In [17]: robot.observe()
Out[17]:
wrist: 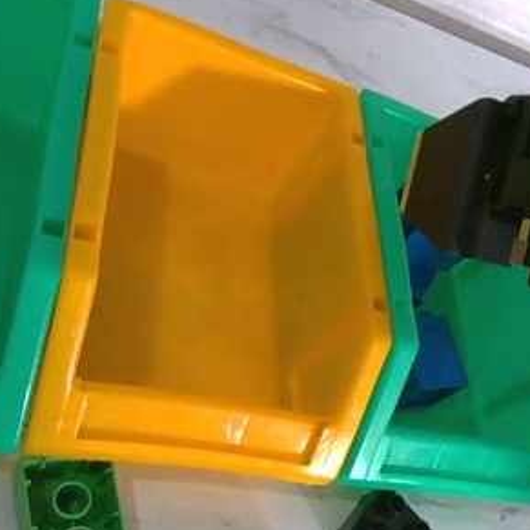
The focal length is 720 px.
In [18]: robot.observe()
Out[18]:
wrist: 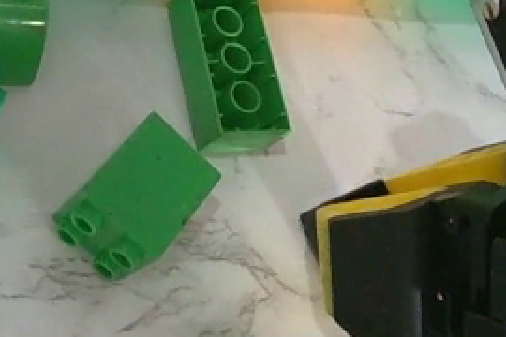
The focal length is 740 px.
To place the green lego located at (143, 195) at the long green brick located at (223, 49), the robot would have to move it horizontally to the right in the image.
